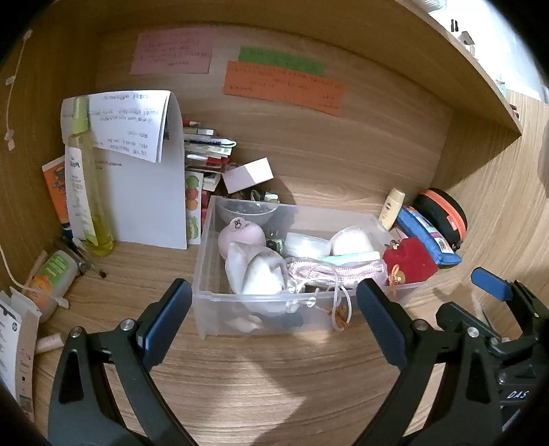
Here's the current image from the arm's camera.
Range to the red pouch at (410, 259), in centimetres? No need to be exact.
22
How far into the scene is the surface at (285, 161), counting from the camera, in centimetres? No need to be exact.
37
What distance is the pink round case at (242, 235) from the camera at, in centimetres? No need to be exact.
25
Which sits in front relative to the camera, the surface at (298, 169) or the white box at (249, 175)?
white box at (249, 175)
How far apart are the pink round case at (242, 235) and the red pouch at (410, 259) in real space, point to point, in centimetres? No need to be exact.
21
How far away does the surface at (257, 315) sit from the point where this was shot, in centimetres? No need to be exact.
16
